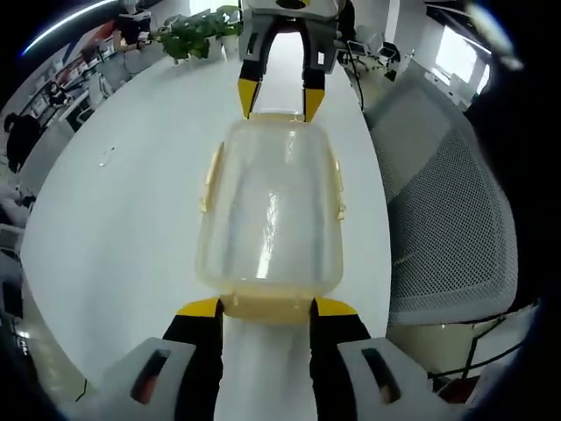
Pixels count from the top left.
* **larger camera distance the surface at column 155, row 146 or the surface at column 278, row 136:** the surface at column 155, row 146
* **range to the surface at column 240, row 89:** 0.168 m
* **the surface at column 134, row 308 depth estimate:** 0.173 m
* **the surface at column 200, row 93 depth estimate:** 0.414 m
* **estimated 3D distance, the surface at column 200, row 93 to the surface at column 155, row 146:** 0.227 m
